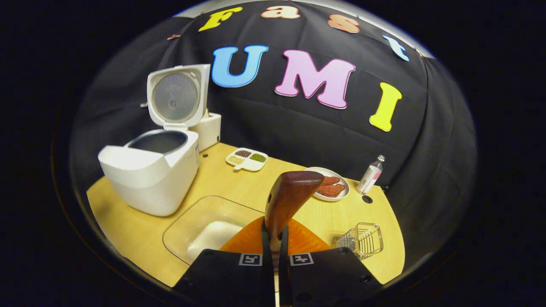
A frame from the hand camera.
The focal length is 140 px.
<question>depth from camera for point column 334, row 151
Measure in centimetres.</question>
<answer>68.5 cm</answer>
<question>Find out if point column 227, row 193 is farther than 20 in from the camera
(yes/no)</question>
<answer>No</answer>
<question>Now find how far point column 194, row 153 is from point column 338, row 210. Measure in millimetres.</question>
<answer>484 mm</answer>
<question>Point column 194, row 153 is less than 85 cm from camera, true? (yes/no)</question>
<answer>Yes</answer>
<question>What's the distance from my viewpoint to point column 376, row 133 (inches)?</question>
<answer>23.1 in</answer>
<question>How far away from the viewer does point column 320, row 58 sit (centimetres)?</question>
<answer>46.6 cm</answer>
